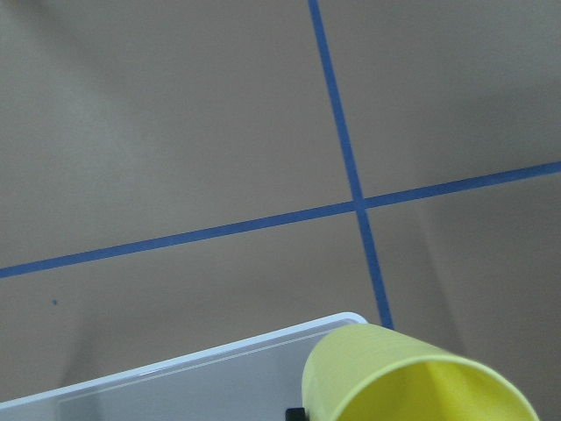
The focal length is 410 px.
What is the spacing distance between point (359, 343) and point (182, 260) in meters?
0.25

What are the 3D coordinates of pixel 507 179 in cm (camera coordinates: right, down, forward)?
(19.6, -2.9, 35.2)

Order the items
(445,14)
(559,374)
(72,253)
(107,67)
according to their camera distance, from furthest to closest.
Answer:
(107,67) > (72,253) > (445,14) > (559,374)

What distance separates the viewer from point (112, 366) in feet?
1.29

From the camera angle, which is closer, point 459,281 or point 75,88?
point 459,281

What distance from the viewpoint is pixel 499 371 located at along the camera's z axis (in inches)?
12.90

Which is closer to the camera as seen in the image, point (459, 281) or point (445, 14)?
point (459, 281)

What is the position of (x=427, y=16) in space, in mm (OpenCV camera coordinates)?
(141, -190, 393)

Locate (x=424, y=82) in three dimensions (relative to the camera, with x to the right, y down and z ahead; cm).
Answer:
(13.5, -12.2, 38.2)

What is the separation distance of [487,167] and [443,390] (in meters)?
0.23

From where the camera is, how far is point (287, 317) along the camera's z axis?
36.9 centimetres

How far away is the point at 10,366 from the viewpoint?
0.42 m

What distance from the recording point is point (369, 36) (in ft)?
1.31

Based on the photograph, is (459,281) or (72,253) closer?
(459,281)

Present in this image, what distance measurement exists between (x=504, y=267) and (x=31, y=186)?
0.48 metres

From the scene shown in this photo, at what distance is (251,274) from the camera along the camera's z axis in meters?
0.38

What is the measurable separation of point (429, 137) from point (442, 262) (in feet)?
0.37

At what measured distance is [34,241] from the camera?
43.6 centimetres

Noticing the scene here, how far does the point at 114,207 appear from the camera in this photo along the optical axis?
42.4cm

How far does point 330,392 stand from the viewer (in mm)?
160

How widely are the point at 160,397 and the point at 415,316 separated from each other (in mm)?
242

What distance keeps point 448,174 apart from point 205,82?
0.848ft

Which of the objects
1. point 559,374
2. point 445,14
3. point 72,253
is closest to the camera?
point 559,374
